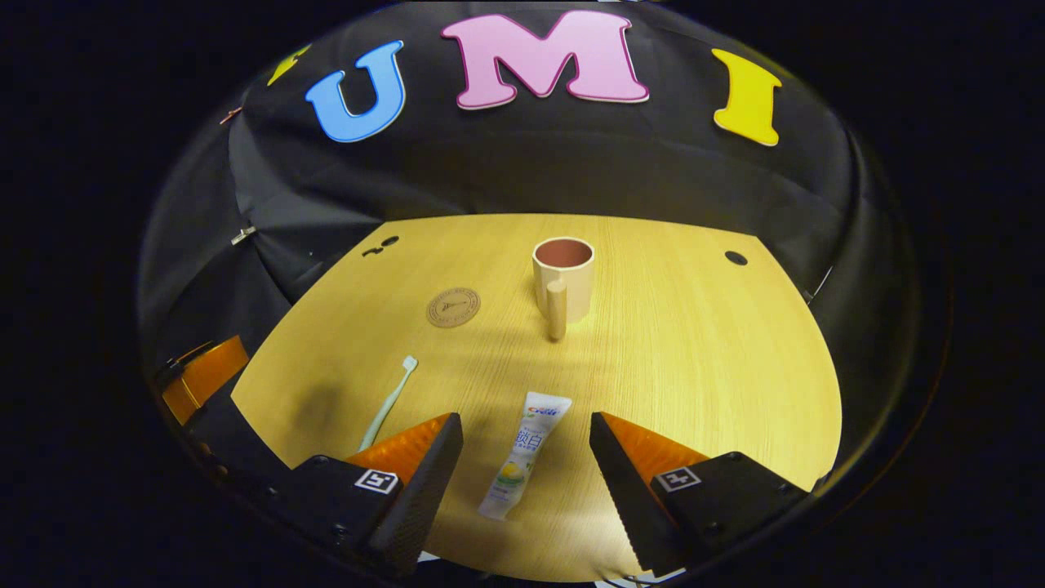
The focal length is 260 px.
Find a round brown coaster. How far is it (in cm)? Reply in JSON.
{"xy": [453, 306], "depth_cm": 43.0}
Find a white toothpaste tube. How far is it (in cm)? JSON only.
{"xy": [522, 466], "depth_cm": 21.6}
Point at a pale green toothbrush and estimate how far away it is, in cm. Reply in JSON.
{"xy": [390, 400], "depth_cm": 29.4}
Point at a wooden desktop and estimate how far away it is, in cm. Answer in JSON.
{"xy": [695, 360], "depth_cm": 28.4}
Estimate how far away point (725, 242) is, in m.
0.490
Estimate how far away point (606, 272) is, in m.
0.452
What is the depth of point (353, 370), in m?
0.342
